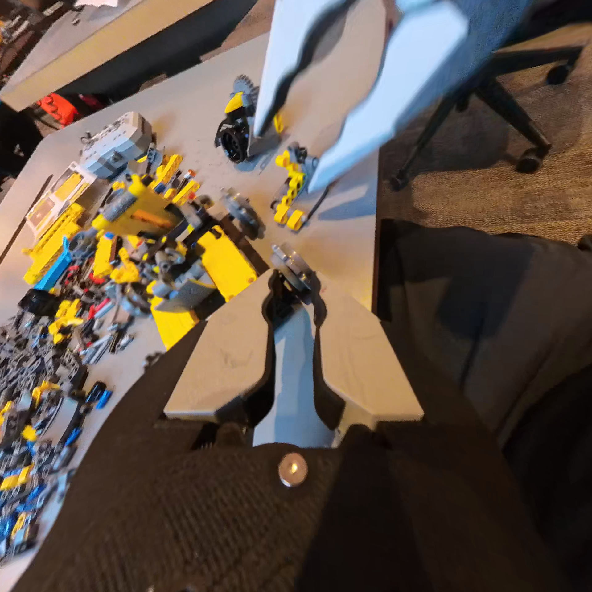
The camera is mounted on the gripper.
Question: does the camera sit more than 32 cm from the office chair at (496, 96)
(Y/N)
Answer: Y

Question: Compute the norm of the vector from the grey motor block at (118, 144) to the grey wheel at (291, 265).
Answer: 33.9 cm

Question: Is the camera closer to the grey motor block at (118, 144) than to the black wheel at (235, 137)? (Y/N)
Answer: N

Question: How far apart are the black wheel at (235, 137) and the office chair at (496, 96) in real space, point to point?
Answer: 96.3 cm

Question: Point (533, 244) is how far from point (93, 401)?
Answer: 41.0 cm

